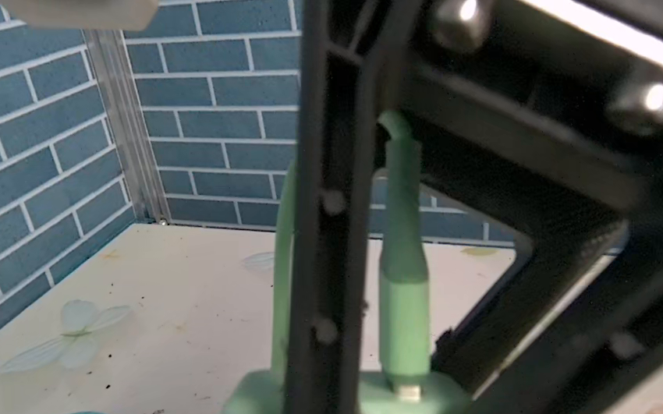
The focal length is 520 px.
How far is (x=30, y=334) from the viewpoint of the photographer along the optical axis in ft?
1.726

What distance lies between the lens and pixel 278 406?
7.7cm

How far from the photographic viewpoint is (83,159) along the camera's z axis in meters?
0.675

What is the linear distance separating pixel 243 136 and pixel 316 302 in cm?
64.8

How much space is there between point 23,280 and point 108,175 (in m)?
0.170

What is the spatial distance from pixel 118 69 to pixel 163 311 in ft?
1.066

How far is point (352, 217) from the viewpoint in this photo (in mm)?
63

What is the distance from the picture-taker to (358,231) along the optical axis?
0.063 meters

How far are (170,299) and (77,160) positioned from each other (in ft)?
0.766

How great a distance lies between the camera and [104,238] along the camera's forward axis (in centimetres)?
71.9

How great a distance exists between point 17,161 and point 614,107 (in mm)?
651

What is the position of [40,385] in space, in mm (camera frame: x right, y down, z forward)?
(-253, 146, 461)

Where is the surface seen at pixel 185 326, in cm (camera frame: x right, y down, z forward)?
(-14.1, 10.9, 50.9)

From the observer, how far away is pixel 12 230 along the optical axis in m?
0.585

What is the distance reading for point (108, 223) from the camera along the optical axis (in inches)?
28.37

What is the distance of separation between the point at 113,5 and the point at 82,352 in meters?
0.462

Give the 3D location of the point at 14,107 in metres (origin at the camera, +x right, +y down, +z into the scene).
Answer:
(-0.342, -0.099, 0.579)

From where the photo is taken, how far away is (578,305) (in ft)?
0.208
